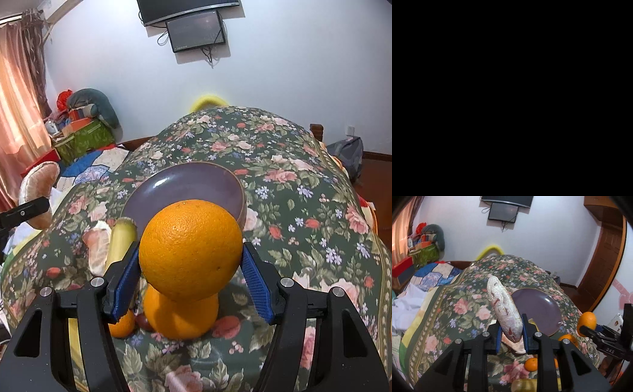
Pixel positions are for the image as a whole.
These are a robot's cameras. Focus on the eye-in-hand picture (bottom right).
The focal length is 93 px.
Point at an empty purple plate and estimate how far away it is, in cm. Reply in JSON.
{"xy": [540, 304], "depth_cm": 32.3}
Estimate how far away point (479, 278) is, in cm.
44.2
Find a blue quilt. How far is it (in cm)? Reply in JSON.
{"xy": [437, 275], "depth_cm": 59.8}
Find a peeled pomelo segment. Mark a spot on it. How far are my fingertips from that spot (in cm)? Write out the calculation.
Where the fingertips would meet: at (512, 317), depth ≈ 13.1 cm
Peeled pomelo segment: at (503, 307), depth ≈ 9.2 cm
Forward = object depth - fingertip depth = 9.2 - 13.1 = -3.9 cm
Right of the fingertips ≈ -0.9 cm
Down from the fingertips ≈ -2.0 cm
Straight-line distance = sqrt(forward^2 + right^2 + down^2) = sqrt((-3.9)^2 + (-0.9)^2 + (-2.0)^2) = 4.5 cm
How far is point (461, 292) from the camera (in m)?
0.282
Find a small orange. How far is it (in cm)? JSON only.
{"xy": [531, 364], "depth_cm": 14.4}
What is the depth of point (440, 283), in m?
0.571
